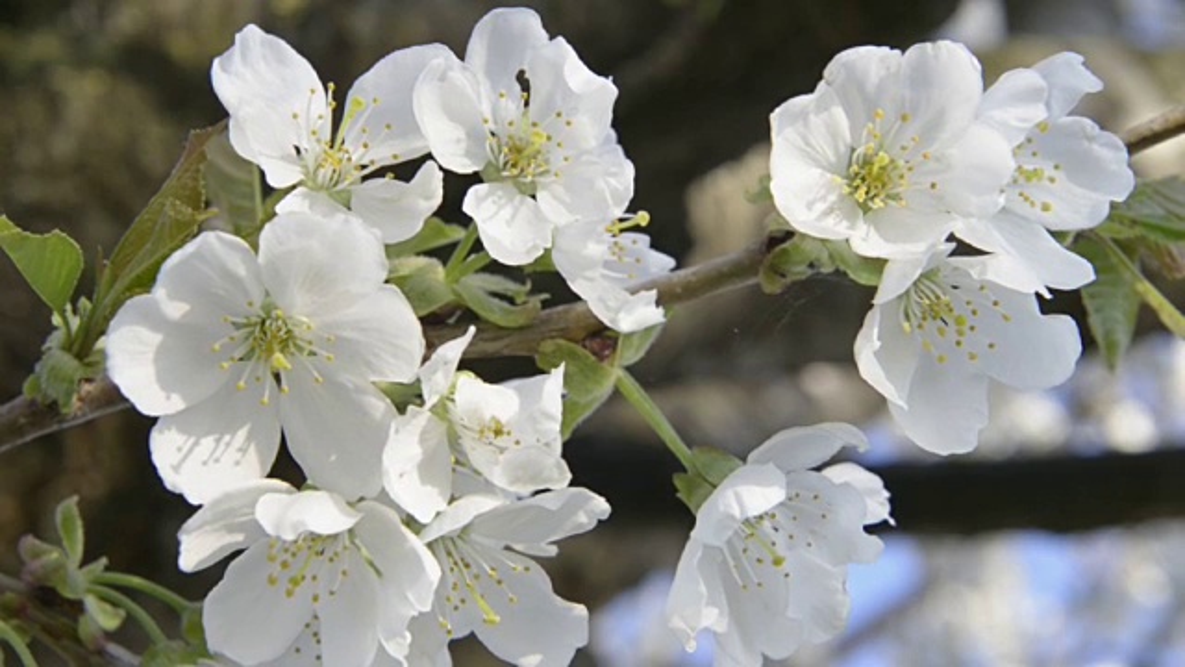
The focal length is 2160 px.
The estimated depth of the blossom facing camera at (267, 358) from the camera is 22 cm.
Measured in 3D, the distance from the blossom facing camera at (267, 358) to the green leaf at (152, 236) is 2 cm.
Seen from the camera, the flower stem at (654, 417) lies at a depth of 22 cm.
